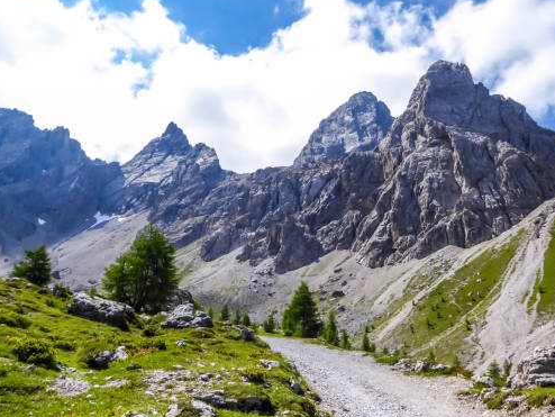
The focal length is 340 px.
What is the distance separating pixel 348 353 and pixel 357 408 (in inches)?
1442

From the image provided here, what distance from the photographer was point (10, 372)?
14.7m

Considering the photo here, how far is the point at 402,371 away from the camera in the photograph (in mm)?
40811

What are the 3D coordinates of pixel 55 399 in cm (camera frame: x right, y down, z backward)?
(-885, 767, -1377)

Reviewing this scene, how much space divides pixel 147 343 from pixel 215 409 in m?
14.9

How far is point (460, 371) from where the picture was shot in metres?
35.3

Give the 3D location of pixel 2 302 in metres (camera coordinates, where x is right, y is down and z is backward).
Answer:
(-25.99, 9.04, -32.90)

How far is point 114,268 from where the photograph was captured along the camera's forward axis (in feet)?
184

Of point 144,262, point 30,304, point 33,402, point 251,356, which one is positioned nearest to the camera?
point 33,402

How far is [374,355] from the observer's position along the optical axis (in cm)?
5526

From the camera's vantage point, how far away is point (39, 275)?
2783 inches

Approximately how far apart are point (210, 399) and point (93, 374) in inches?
293

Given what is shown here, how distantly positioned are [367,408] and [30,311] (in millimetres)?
31785

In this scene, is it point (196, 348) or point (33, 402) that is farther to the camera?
point (196, 348)

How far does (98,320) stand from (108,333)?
8.42 m

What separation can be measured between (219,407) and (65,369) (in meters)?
9.20

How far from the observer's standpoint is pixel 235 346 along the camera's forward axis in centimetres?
3581

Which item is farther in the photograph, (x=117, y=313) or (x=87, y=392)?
(x=117, y=313)

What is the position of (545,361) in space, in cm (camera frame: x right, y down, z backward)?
(2087, 1195, -2577)

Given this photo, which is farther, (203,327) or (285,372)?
(203,327)

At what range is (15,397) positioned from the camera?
12.9 m

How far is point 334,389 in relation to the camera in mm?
29010

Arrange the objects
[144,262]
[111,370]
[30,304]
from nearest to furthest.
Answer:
[111,370]
[30,304]
[144,262]
